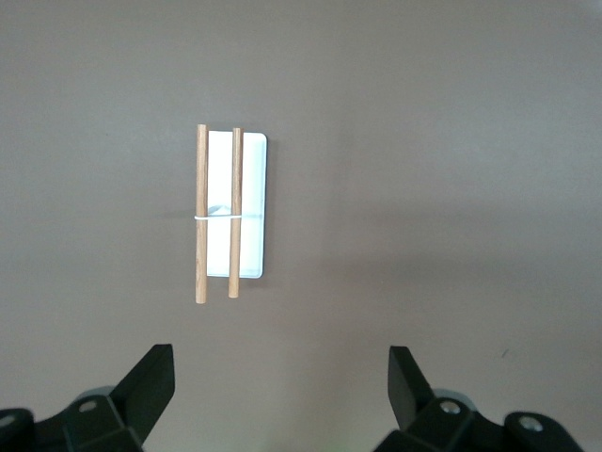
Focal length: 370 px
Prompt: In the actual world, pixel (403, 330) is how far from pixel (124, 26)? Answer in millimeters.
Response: 687 millimeters

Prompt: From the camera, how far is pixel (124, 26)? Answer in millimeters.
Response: 571 millimeters

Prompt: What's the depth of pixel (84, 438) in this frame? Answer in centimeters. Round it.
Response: 9 centimeters

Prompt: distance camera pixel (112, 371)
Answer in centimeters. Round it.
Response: 66 centimeters

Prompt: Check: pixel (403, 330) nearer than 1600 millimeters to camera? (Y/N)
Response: Y

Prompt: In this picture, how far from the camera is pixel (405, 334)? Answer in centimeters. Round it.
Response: 65 centimeters

